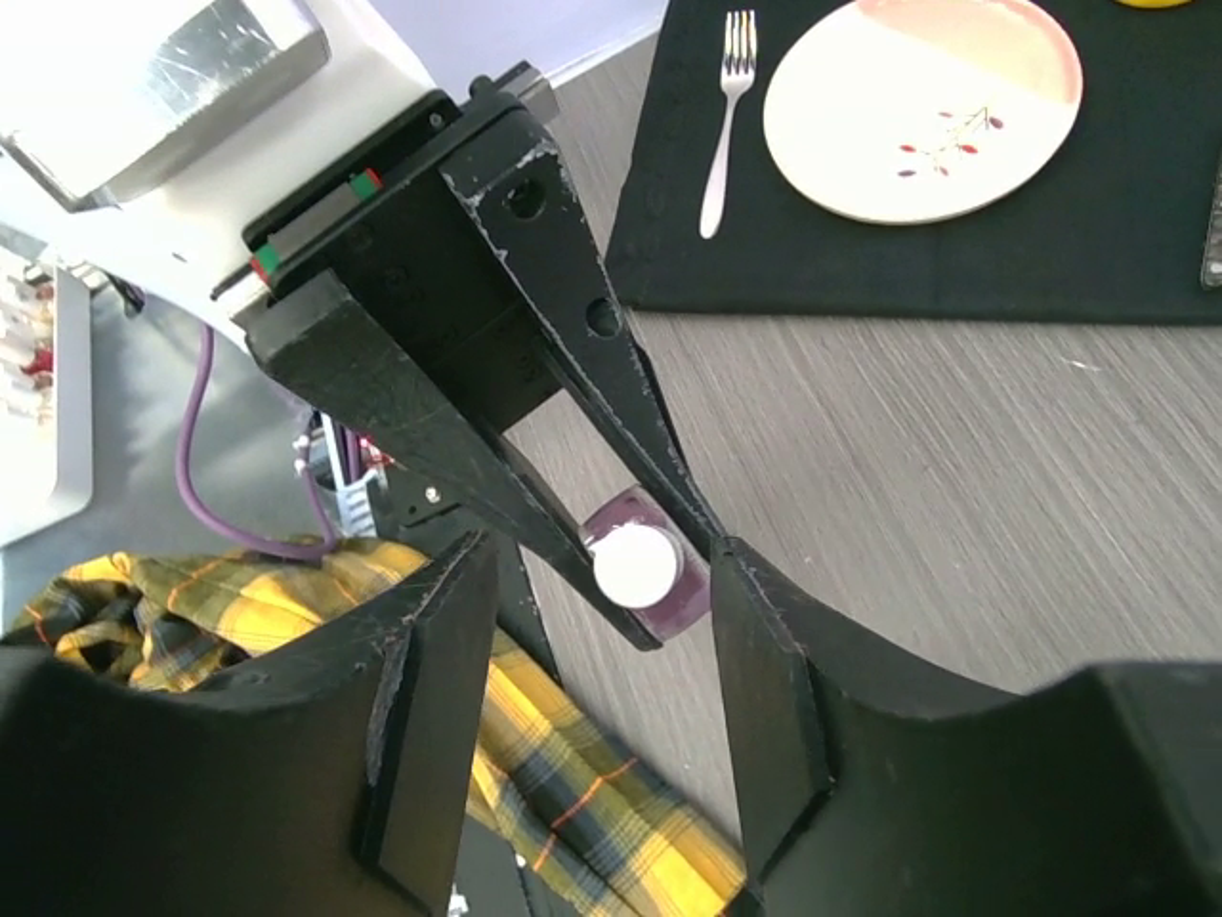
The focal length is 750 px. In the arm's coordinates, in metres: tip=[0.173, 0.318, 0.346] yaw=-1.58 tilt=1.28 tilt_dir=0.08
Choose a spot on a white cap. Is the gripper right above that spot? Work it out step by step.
White cap: at (638, 558)
Where the gripper would land: (619, 564)
Error right in the image ≈ 0.003 m
Error up in the image ≈ 0.001 m
Image right, in the arm's axes = (cos(yaw), sin(yaw)) = (cos(-1.58), sin(-1.58)) = (-0.009, -1.000)
Image up, in the arm's axes = (-sin(yaw), cos(yaw)) = (1.000, -0.009)
Move = error right · image right + error up · image up = 0.003 · (-0.009, -1.000) + 0.001 · (1.000, -0.009) = (0.001, -0.003) m
Target = tip + move = (0.173, 0.318) + (0.001, -0.003) = (0.174, 0.315) m
Length of the move = √(0.001² + (-0.003)²) = 0.003 m
Lined up (within 0.02 m)? 0.003 < 0.02, so yes
